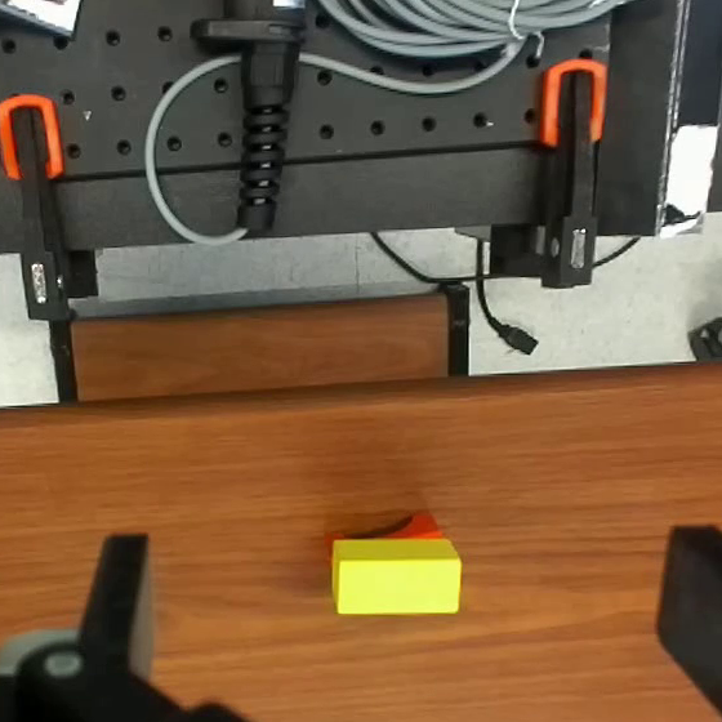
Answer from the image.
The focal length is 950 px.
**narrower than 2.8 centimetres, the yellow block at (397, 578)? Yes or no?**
No.

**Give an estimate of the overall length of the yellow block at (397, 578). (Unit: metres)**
0.062 metres.

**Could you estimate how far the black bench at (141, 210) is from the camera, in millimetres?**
502 millimetres.

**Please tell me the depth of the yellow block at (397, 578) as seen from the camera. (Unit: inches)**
18.5 inches.

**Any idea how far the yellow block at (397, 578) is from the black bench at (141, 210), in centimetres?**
23.4 centimetres.

